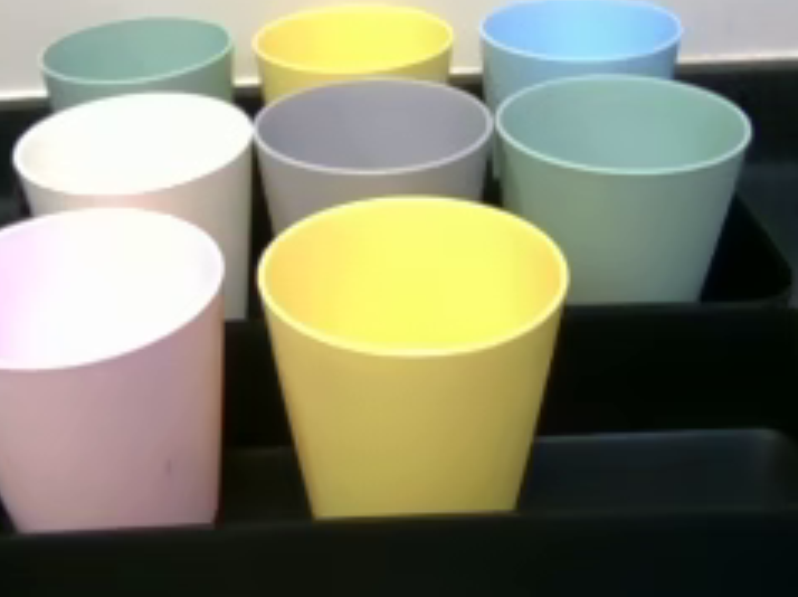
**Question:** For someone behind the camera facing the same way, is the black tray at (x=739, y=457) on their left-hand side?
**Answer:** No

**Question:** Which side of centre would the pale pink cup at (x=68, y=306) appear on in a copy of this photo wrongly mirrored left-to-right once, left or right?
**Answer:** Right

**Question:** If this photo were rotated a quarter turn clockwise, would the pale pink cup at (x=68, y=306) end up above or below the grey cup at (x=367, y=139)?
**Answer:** Above

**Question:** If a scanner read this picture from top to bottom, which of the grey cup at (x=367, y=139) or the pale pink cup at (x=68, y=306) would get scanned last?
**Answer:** The pale pink cup

